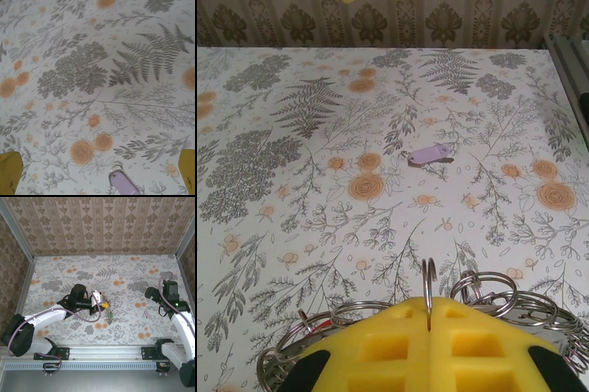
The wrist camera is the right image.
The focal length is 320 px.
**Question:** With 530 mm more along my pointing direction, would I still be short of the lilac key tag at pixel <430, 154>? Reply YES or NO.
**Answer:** NO

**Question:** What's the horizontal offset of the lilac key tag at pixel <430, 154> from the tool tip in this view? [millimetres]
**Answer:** right: 6

